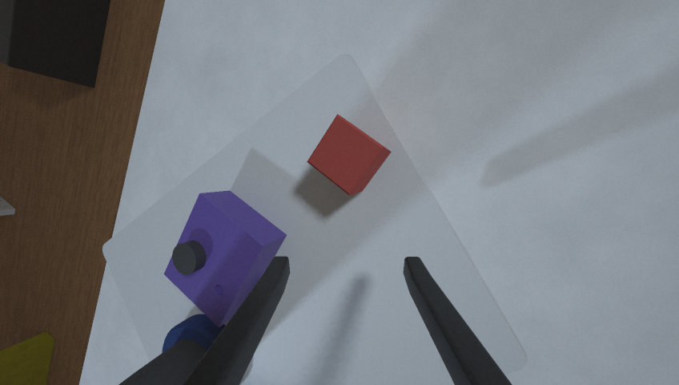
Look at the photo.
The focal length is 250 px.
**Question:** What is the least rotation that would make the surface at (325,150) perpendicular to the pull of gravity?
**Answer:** 0 degrees

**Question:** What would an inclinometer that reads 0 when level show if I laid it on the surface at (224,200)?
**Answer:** 90 degrees

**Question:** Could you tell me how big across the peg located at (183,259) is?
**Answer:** 0.026 m

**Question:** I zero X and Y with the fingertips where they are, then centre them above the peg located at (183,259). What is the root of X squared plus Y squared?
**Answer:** 0.144 m

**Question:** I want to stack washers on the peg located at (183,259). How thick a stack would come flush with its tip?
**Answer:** 0.010 m

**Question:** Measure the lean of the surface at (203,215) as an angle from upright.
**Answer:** 90 degrees

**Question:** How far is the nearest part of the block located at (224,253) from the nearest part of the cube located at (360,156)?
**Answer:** 0.074 m

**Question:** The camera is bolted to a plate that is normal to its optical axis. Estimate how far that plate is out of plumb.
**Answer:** 71 degrees

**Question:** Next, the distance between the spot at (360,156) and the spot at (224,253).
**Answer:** 0.137 m

